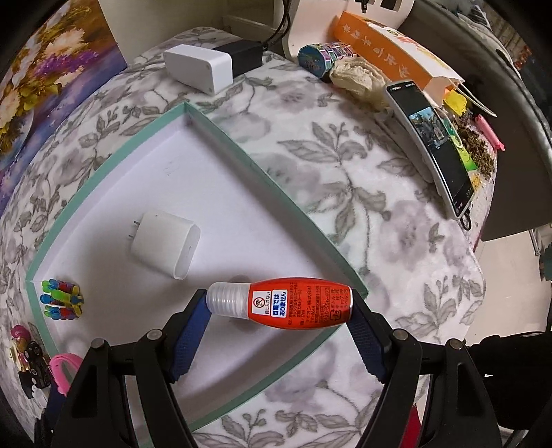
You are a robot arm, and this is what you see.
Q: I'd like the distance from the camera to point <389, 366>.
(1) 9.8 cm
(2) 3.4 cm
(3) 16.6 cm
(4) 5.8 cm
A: 4
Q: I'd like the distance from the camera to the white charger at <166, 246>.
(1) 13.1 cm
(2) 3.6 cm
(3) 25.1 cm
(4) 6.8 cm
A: 1
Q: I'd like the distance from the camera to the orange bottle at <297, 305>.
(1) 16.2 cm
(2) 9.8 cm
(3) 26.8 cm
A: 2
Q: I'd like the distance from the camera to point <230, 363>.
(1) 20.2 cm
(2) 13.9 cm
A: 2
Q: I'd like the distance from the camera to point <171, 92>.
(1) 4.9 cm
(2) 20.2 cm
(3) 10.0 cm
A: 2
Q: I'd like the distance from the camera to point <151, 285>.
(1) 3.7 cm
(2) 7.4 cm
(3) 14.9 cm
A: 3
